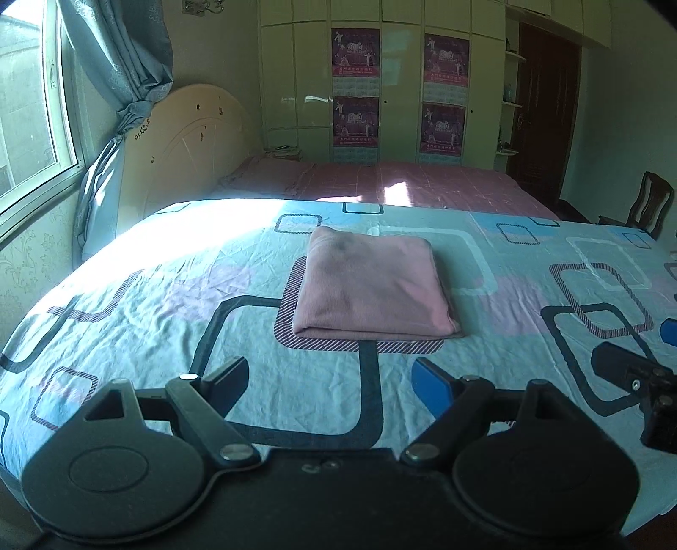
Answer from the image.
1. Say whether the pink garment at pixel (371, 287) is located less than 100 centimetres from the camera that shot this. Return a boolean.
True
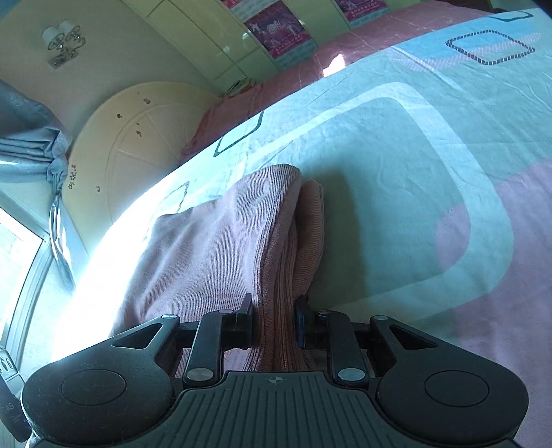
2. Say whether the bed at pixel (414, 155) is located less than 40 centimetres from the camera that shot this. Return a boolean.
True
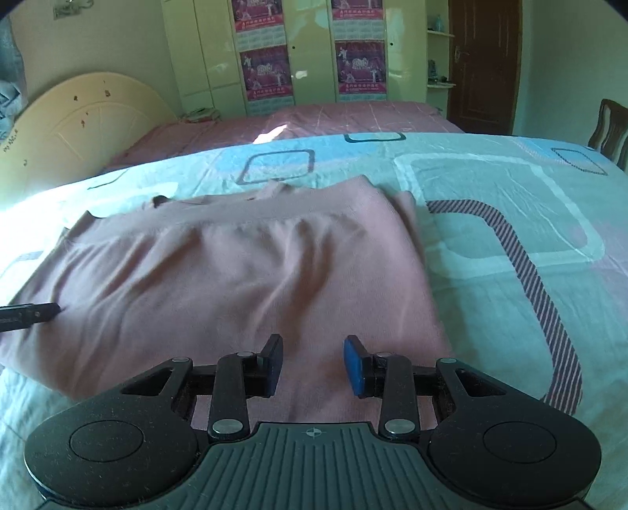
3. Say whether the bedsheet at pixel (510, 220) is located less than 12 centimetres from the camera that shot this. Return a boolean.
False
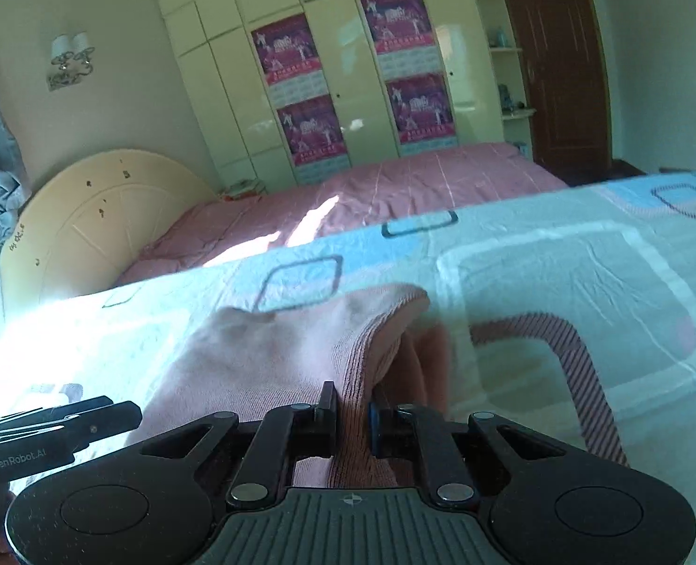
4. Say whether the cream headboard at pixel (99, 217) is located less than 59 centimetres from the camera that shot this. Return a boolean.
False
